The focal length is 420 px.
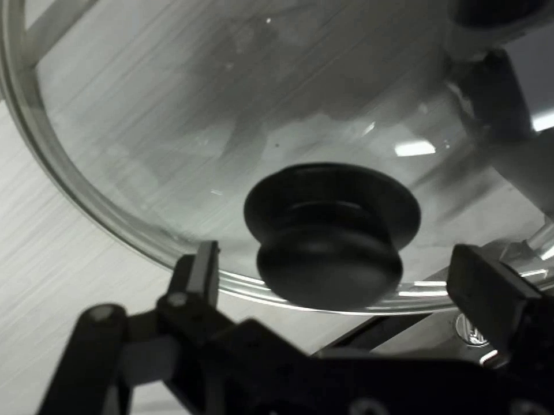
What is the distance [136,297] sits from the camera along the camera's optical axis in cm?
30.0

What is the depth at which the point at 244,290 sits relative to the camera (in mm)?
270

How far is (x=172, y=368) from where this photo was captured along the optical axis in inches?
4.49

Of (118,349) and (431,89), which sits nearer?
(118,349)

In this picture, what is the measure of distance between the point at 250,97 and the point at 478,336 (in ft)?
1.118

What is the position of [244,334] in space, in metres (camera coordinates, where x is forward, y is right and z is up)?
(0.094, -0.007, -0.028)

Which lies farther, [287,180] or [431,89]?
[431,89]

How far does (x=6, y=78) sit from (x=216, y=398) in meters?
0.133

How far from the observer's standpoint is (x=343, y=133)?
0.240 meters

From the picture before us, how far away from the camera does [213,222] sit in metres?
0.271

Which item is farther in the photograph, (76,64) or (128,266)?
(128,266)

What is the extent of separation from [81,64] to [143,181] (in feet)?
0.239

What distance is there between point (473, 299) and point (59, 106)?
0.179 meters

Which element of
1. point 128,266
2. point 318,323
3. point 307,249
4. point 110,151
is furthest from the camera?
point 318,323

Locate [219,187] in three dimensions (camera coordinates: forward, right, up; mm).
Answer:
(251, -34, 12)

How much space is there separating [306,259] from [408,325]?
325 mm

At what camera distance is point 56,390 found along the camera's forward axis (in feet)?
0.267

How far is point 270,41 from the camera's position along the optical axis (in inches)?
7.51

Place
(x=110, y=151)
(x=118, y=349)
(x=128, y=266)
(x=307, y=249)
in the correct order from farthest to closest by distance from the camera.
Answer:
1. (x=128, y=266)
2. (x=110, y=151)
3. (x=307, y=249)
4. (x=118, y=349)

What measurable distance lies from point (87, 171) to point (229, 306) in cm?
18.6

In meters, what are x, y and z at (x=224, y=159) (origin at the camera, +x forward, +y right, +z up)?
(0.236, -0.029, 0.027)

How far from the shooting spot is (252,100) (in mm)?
211

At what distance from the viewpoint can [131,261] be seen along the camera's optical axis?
27.0 cm
